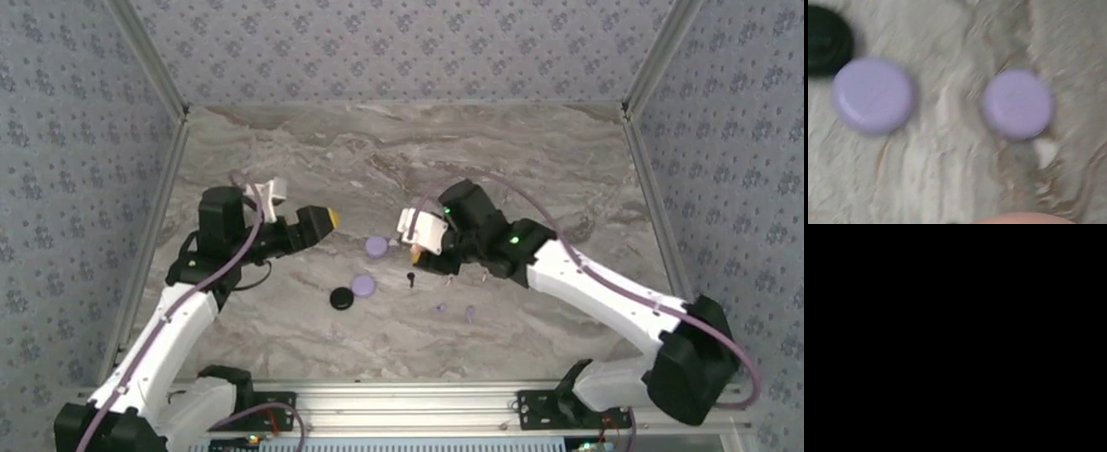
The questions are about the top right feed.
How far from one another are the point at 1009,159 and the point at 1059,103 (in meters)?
0.060

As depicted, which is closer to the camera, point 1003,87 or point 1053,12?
point 1003,87

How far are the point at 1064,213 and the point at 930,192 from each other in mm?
93

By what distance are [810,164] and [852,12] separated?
0.355 ft

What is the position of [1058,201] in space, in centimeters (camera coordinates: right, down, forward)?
(7.0, 6.3, 27.2)

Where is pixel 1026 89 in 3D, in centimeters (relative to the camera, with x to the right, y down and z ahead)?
(4.7, -1.6, 27.4)

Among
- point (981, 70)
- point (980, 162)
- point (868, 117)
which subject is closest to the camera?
point (868, 117)

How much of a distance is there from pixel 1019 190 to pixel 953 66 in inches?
3.91

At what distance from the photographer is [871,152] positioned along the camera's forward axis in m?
0.264

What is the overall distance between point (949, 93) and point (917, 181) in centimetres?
6.5

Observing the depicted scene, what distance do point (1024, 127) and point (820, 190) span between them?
13.2 centimetres

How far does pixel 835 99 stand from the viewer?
0.835ft

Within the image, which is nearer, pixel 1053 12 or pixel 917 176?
pixel 917 176

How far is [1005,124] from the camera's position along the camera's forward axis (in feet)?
0.868

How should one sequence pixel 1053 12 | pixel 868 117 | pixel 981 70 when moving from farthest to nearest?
pixel 1053 12
pixel 981 70
pixel 868 117

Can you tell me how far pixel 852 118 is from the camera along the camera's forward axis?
25.2 cm

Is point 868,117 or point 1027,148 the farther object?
point 1027,148

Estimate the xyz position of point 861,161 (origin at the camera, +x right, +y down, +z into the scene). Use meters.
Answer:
(-0.060, 0.032, 0.261)

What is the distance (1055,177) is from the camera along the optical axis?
27.7 cm

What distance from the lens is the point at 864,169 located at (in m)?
0.260

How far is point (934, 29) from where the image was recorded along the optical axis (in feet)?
0.981

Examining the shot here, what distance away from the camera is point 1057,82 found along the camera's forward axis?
30.2 cm

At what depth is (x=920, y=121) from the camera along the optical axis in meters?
0.275
